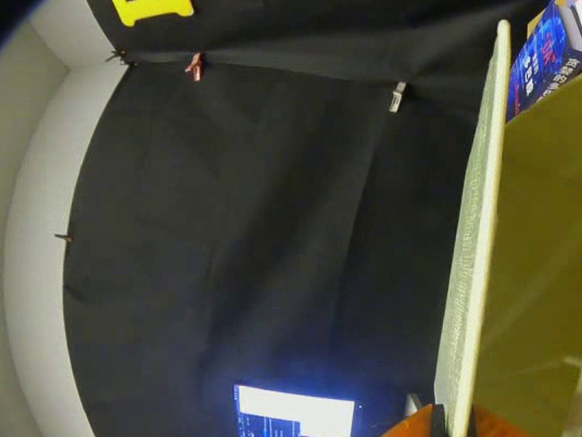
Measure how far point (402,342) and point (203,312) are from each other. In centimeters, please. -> 61.9
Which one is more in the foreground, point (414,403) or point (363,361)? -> point (414,403)
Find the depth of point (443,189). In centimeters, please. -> 94.5
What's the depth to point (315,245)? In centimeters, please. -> 101.2
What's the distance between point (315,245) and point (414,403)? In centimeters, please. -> 57.5
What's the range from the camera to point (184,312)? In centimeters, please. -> 109.2
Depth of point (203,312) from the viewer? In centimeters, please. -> 107.4
